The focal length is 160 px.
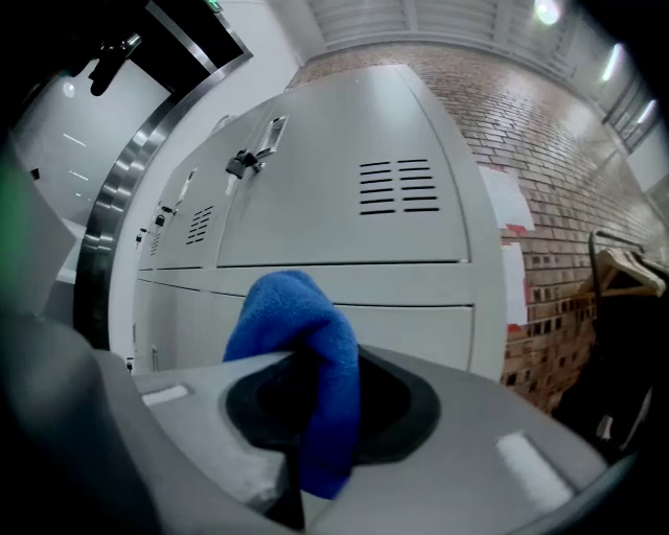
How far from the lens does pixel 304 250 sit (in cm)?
13.9

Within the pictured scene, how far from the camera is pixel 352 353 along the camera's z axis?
86mm

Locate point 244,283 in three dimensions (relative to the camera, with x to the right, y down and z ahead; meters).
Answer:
(-0.096, 0.018, 0.152)

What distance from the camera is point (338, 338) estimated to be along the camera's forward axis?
8.5 centimetres

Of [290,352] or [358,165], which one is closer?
[290,352]

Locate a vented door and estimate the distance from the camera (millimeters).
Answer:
(344, 199), 139 millimeters

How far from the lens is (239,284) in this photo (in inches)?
6.03

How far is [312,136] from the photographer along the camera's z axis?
177 mm

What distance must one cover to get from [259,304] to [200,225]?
236 millimetres

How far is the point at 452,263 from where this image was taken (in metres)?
0.102

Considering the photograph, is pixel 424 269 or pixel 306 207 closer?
pixel 424 269

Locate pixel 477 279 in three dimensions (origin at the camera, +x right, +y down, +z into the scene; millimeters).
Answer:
(105, 10, 93)

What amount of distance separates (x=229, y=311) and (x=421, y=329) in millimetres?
184

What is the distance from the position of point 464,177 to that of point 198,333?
35.2 cm

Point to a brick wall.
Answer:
[543,157]

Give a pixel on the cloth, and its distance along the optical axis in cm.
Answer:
[297, 335], 8.2 cm

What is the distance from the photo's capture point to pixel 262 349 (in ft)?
0.259

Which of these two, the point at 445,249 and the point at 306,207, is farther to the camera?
the point at 306,207

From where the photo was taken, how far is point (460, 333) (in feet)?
0.295

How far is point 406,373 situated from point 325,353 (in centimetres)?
4.3
